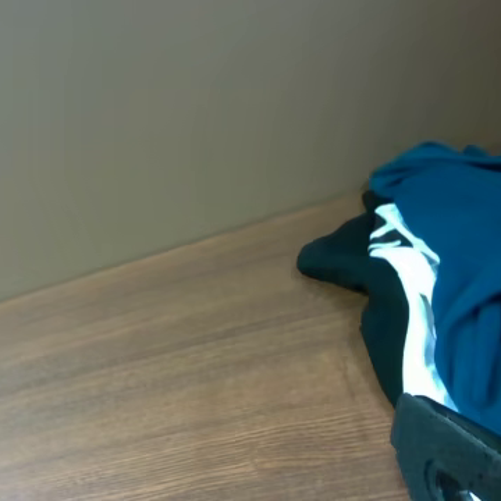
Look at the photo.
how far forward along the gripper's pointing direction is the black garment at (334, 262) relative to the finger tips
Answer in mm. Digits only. 322
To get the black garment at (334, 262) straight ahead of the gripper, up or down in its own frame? down
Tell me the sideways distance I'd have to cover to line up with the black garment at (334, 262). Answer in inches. 6 to the right
